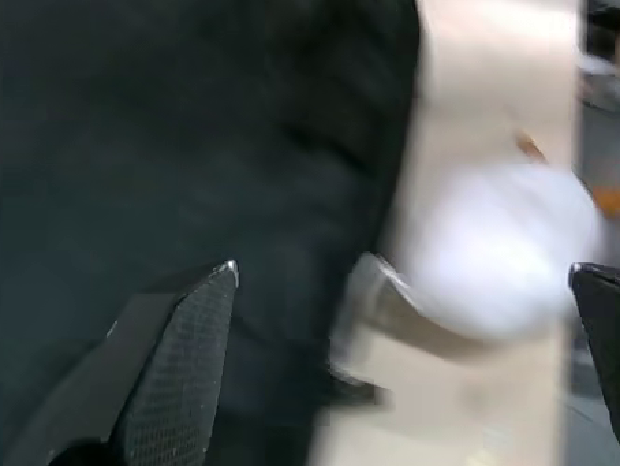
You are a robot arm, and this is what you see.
* **the surface at <309, 167> to the surface at <415, 70> straight line (inches):** 3
* **the surface at <415, 70> camera distance (inches):** 10
* **farther from camera (the surface at <410, 73> vs the surface at <473, 387>):** surface at <410, 73>
* **estimated depth of the surface at <357, 167> (inches):** 9
* **depth to the surface at <309, 167> (inches):** 9
* **the surface at <542, 410> or the surface at <570, 19> nearer camera:** surface at <542, 410>
